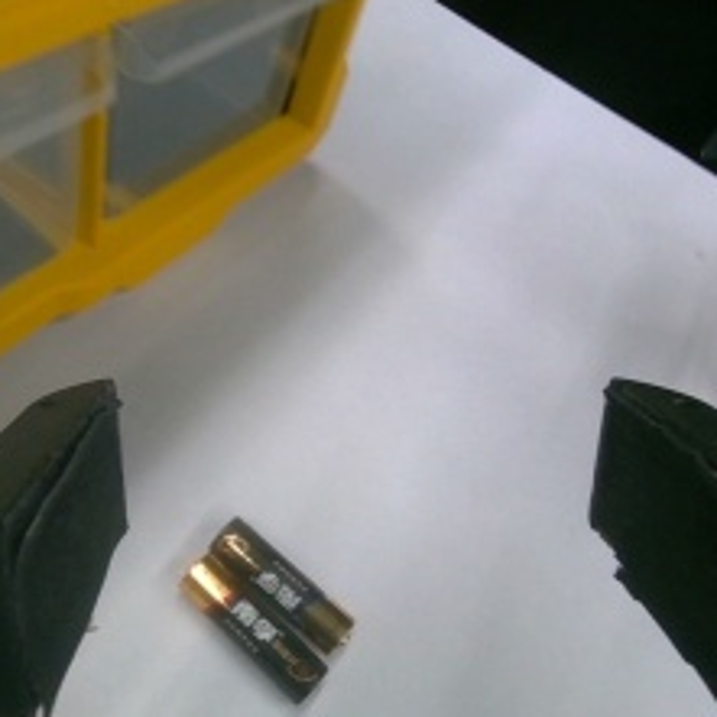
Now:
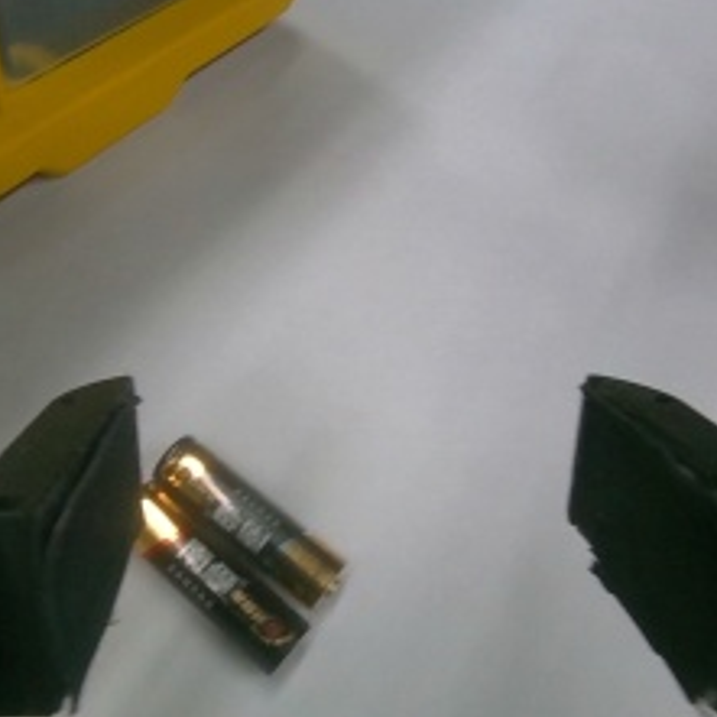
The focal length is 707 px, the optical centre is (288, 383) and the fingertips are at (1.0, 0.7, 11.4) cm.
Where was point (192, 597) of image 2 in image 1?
[242, 644]
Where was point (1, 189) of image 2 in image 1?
[87, 306]
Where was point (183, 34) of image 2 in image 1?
[233, 179]
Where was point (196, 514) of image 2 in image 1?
[244, 579]
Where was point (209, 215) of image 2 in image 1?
[245, 328]
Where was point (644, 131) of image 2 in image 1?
[592, 266]
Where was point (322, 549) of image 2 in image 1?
[338, 610]
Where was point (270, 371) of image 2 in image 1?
[297, 463]
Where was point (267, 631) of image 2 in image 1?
[299, 671]
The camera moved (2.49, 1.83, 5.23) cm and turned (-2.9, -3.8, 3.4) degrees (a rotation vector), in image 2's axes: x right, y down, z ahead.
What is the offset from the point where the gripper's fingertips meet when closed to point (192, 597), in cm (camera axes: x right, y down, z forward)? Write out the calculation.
In image 1: (242, 644)
Lens distortion: small
Corrected for the turn = (242, 644) rotated by (2.9, 3.8, -3.4) degrees = (304, 605)
Disparity in x = 304 - 192 = 112 px
Pixels from centre = 304 - 288 = 16 px
Depth = (focal length * move right - pixels from centre * move ahead) / disparity = (707 * 2.49 - 16 * 5.23) / 112 = (1760.43 - 83.68) / 112 = 1676.75 / 112 = 15.0 cm
Right of the camera = (x - centre x) * depth / focal length = (192 - 288) * 15.0 / 707 = -2.0 cm
Down from the camera = (y - centre y) * depth / focal length = (597 - 383) * 15.0 / 707 = 4.5 cm
Offset = (right, down, depth) - fingertips = (-2.0, 4.5, 15.0) - (1.0, 0.7, 11.4) = (-3.0, 3.8, 3.6) cm
Would closing now pinch that exact spot? no
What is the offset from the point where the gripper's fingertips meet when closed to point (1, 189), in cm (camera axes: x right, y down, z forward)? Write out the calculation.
In image 1: (87, 306)
Lens distortion: small
Corrected for the turn = (87, 306) rotated by (2.9, 3.8, -3.4) degrees = (131, 282)
Disparity in x = 131 - 1 = 130 px
Pixels from centre = 131 - 288 = -157 px
Depth = (focal length * move right - pixels from centre * move ahead) / disparity = (707 * 2.49 - (-157) * 5.23) / 130 = (1760.43 - (-821.11)) / 130 = 2581.54 / 130 = 19.9 cm
Right of the camera = (x - centre x) * depth / focal length = (1 - 288) * 19.9 / 707 = -8.1 cm
Down from the camera = (y - centre y) * depth / focal length = (189 - 383) * 19.9 / 707 = -5.5 cm
Offset = (right, down, depth) - fingertips = (-8.1, -5.5, 19.9) - (1.0, 0.7, 11.4) = (-9.1, -6.2, 8.5) cm
Would closing now pinch that exact spot? no
